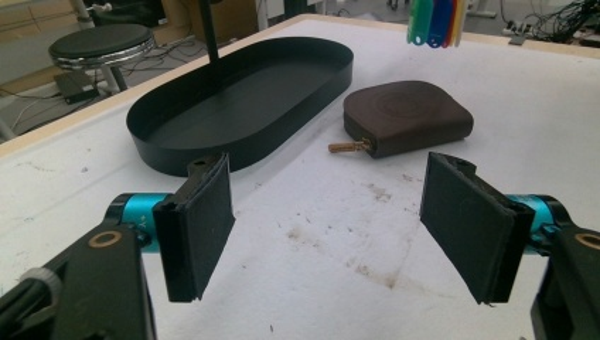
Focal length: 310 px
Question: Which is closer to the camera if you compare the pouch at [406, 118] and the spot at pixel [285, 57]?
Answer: The pouch at [406, 118] is closer.

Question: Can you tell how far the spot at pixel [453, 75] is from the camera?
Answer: Approximately 39.7 centimetres.

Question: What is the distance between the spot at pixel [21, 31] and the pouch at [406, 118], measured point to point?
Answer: roughly 202.5 centimetres

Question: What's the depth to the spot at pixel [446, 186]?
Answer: 9.6 centimetres, roughly.

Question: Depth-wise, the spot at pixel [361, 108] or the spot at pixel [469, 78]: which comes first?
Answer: The spot at pixel [361, 108] is closer.

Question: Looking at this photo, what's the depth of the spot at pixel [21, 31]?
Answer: The depth is 151.2 centimetres.

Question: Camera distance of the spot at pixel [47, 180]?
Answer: It's roughly 26.8 centimetres from the lens.

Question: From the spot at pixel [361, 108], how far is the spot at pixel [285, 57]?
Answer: That's roughly 21.0 centimetres.

